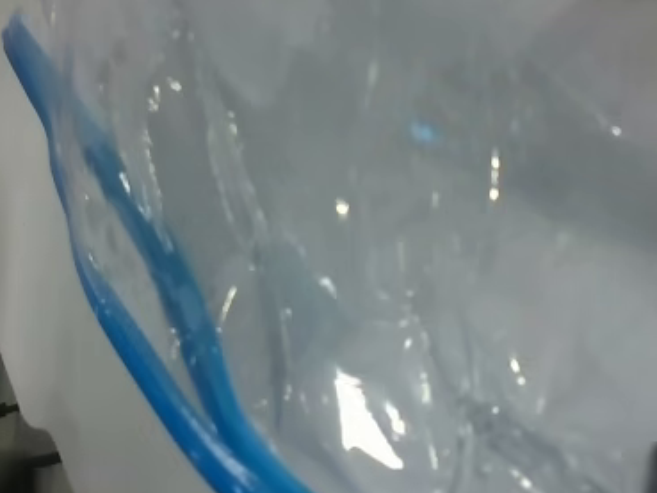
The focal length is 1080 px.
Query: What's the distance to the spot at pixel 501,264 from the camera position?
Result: approximately 21.9 cm
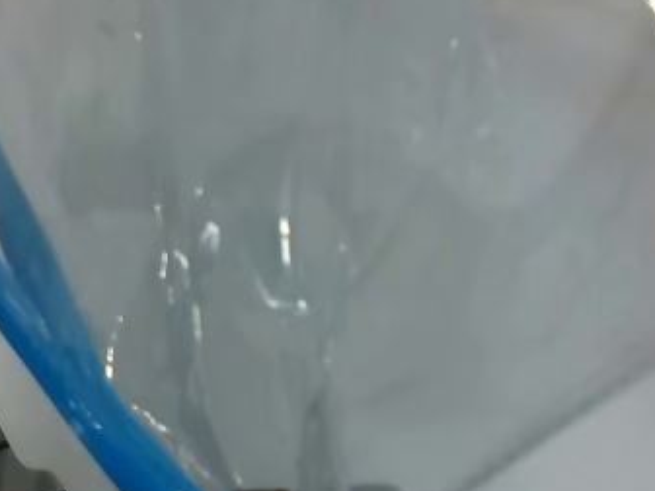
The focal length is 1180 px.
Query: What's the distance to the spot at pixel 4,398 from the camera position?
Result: approximately 53.9 cm
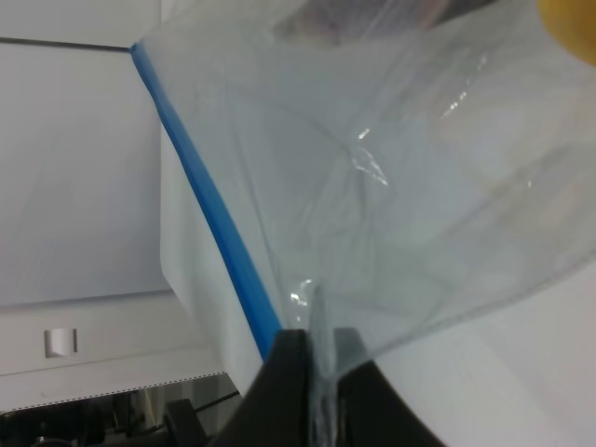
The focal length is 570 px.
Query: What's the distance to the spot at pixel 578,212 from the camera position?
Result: approximately 23.6 cm
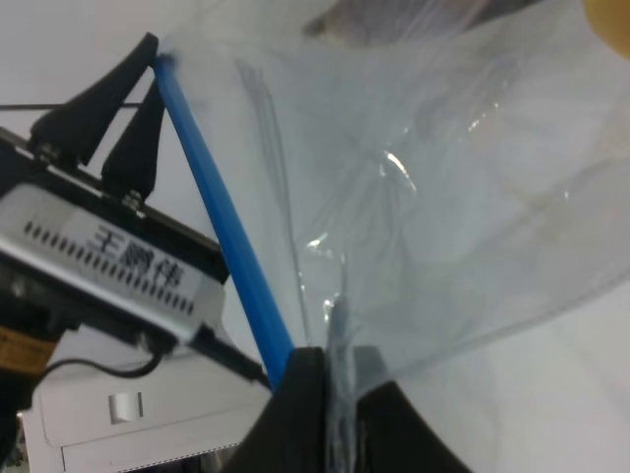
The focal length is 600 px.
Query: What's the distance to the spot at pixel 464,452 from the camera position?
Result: approximately 34.0 cm
